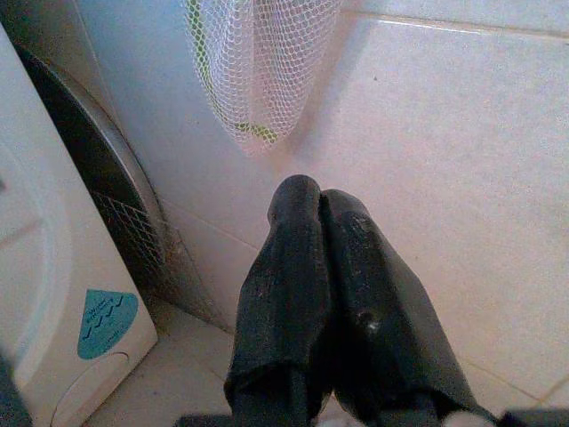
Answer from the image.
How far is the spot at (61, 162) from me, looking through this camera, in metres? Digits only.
0.356
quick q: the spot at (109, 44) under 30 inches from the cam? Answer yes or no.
Yes.
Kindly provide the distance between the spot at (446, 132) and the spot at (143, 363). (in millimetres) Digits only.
647
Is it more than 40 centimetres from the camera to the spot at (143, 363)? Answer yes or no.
Yes.
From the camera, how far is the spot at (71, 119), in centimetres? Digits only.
45.8
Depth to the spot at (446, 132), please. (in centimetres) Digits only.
24.4
